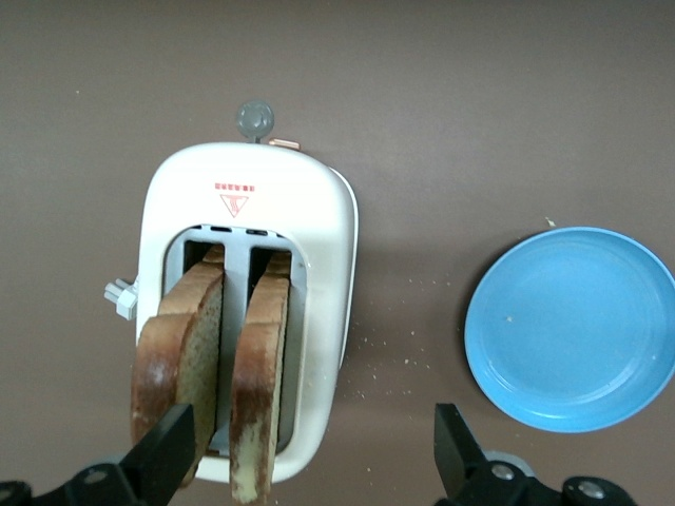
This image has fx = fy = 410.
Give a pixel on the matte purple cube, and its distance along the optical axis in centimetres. No matte purple cube in view
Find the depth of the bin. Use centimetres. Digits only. Not in view
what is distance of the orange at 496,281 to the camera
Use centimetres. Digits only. Not visible
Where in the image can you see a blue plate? 574,326
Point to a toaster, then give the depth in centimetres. 316,211, 24.2cm
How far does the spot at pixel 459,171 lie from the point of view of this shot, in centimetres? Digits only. 38.8
